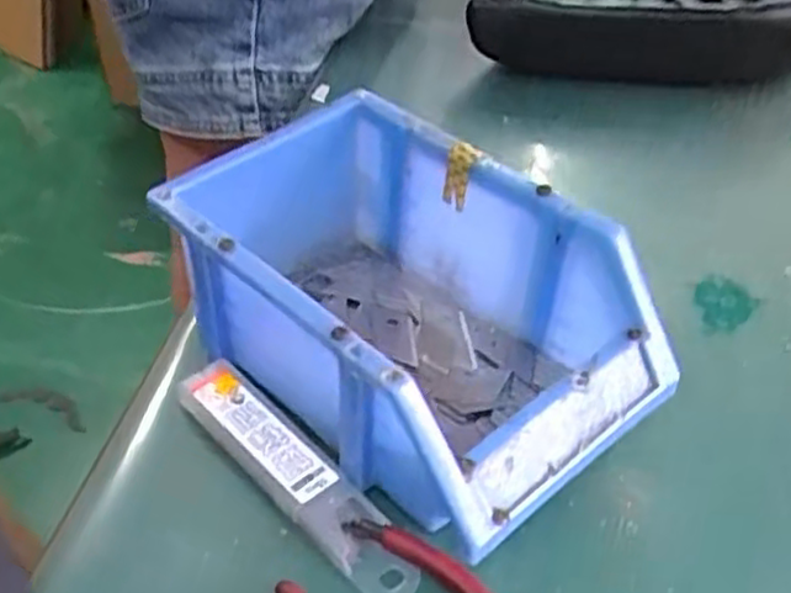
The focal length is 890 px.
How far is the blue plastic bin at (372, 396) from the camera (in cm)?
35.3
